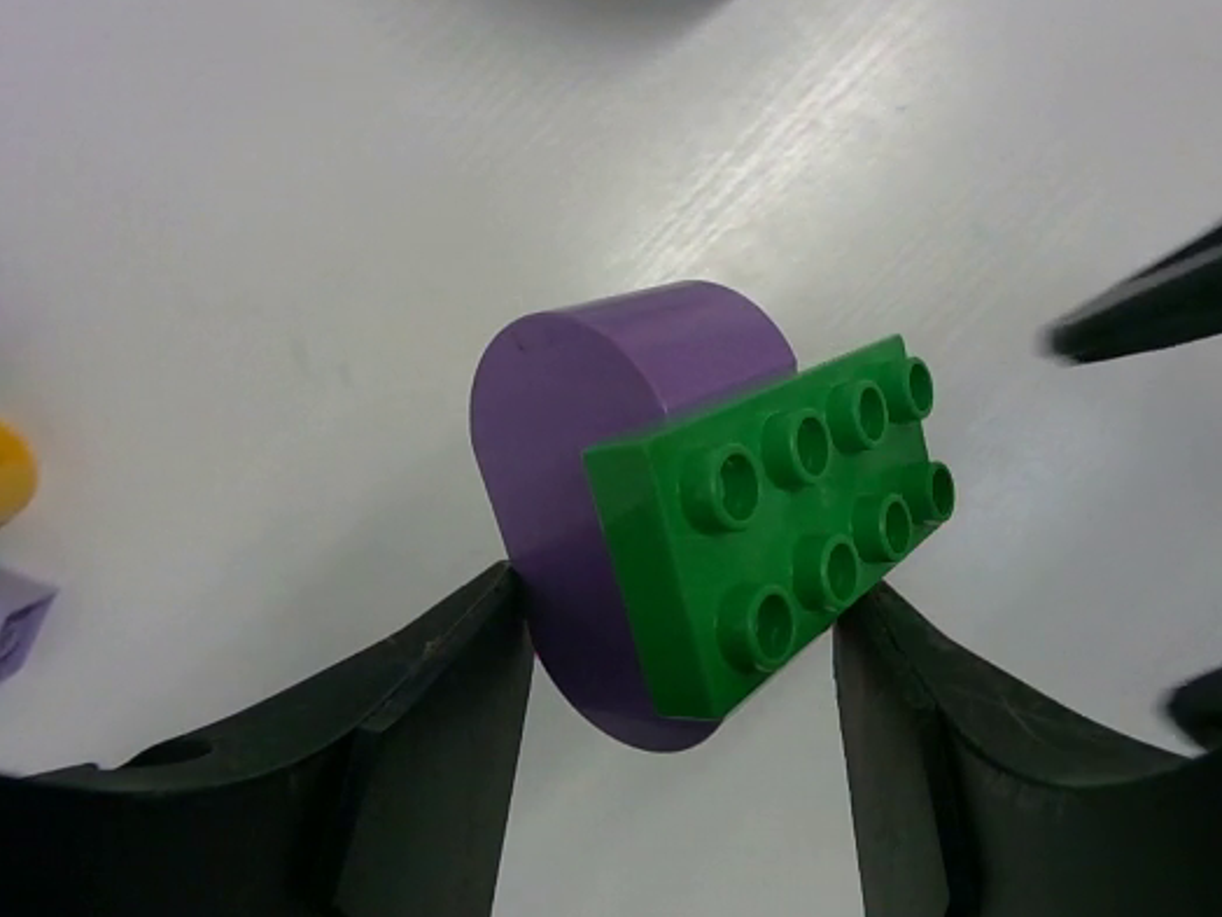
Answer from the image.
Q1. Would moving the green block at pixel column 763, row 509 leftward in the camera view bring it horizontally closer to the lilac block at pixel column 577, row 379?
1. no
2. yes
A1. 2. yes

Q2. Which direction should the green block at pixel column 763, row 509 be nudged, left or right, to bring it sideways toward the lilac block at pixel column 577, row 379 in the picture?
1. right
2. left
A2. 2. left

